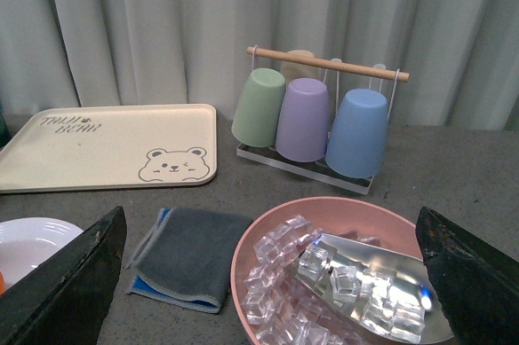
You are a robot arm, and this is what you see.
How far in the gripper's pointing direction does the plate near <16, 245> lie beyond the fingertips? 22.7 cm
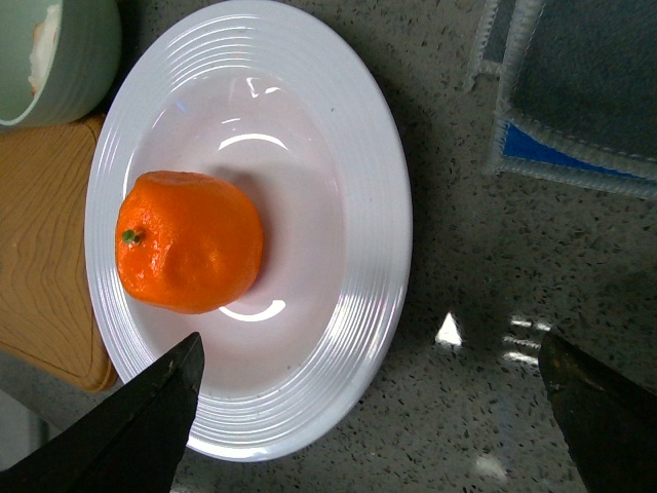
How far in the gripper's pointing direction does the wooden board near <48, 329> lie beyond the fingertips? 17.6 cm
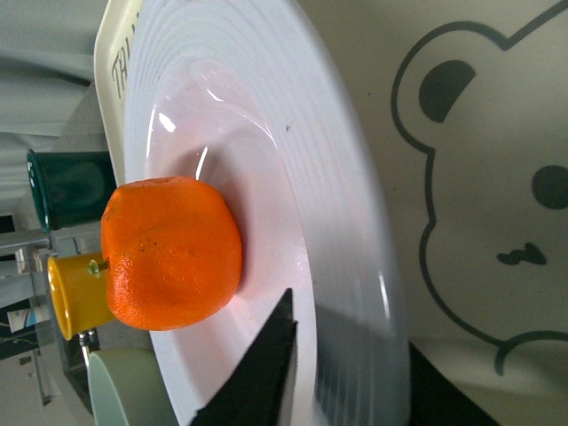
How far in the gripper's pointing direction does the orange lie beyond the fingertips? 4.6 cm
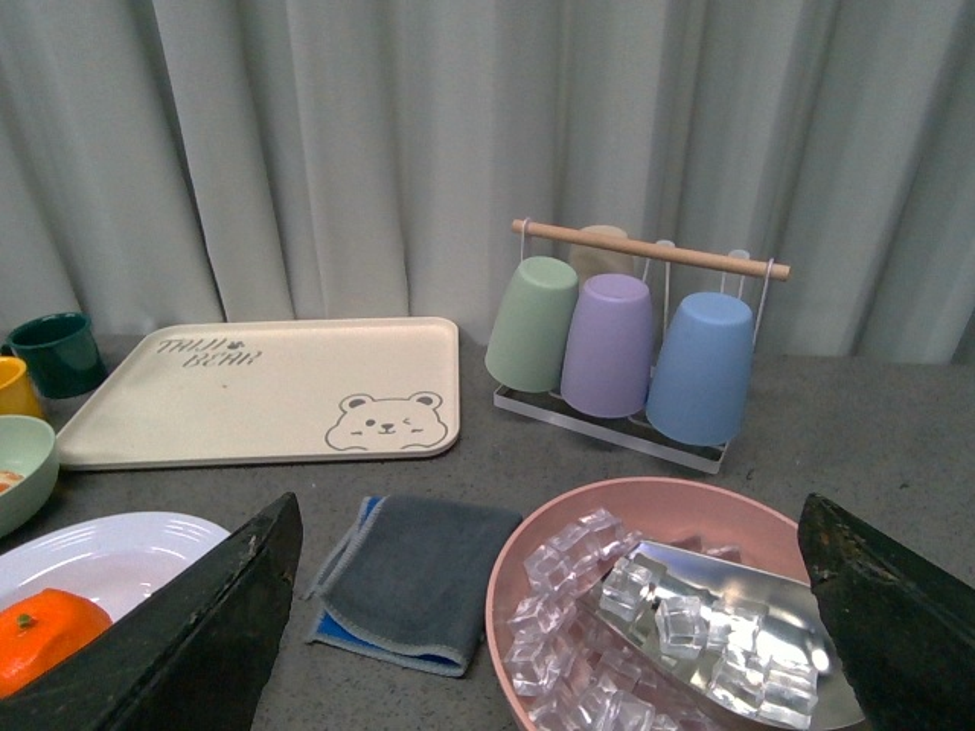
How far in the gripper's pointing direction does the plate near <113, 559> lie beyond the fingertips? 22.6 cm
